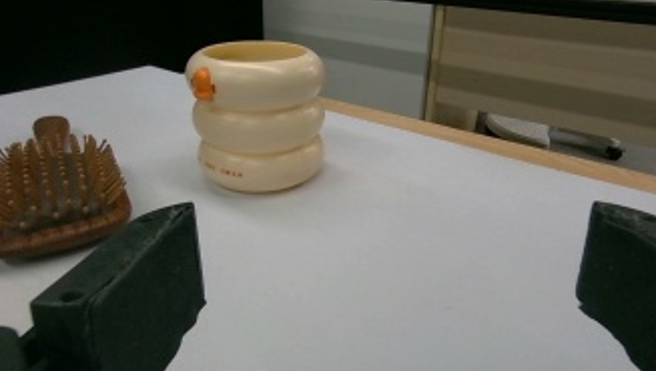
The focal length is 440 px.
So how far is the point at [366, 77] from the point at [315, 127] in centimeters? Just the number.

133.6

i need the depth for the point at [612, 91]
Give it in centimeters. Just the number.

120.3

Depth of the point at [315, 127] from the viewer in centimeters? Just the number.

33.8

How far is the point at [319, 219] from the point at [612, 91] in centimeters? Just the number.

125.0

